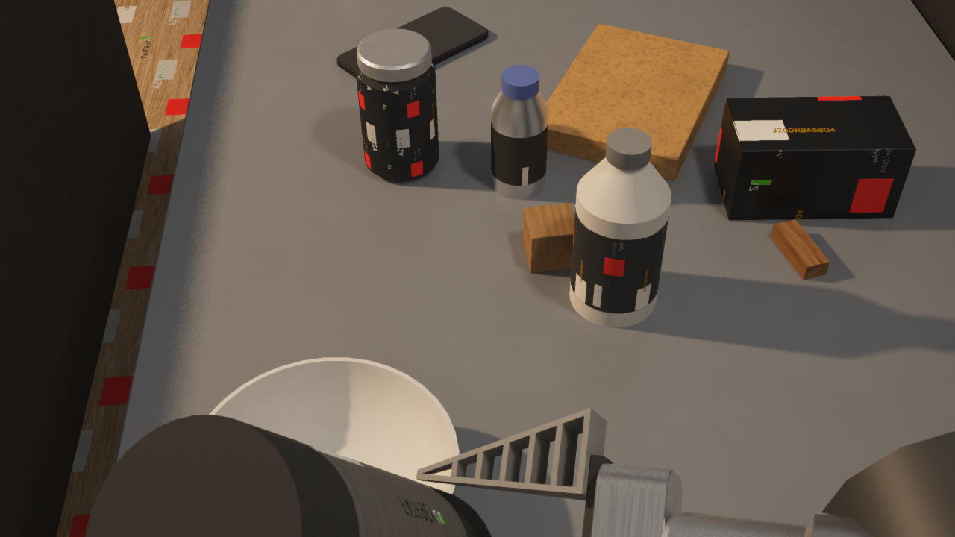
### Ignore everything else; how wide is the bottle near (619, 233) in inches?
2.5in

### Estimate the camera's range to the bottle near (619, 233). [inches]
28.7in

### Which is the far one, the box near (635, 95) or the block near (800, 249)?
The box

